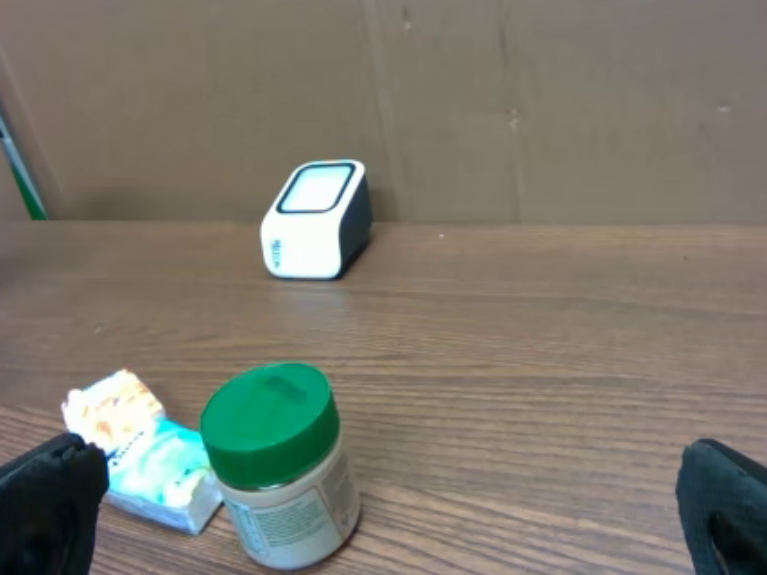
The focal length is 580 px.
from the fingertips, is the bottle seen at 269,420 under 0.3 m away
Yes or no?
yes
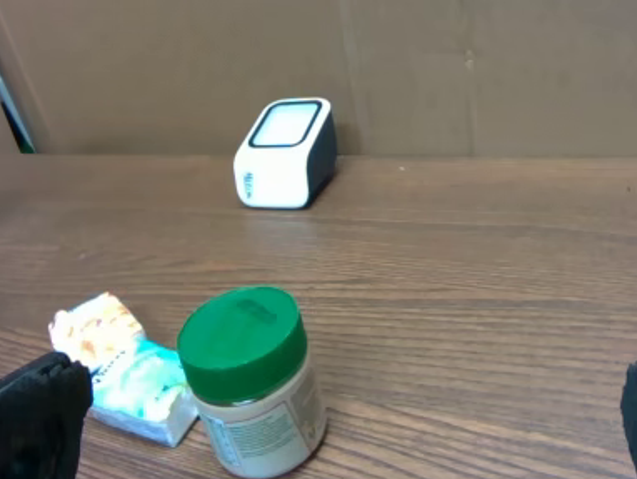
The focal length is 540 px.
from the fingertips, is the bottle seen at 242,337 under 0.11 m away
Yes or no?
no
